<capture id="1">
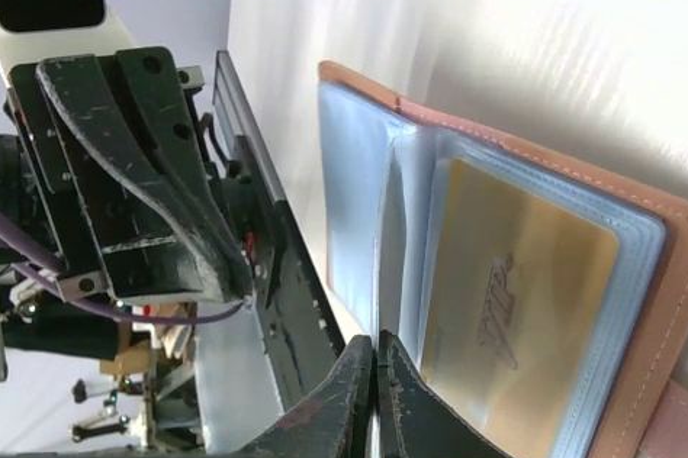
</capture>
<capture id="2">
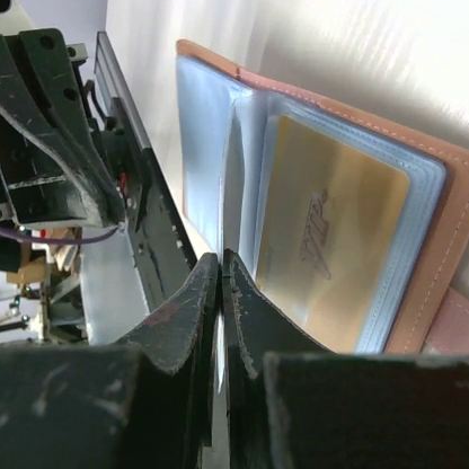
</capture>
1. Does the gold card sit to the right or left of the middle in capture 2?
right
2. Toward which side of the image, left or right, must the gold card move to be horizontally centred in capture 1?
left
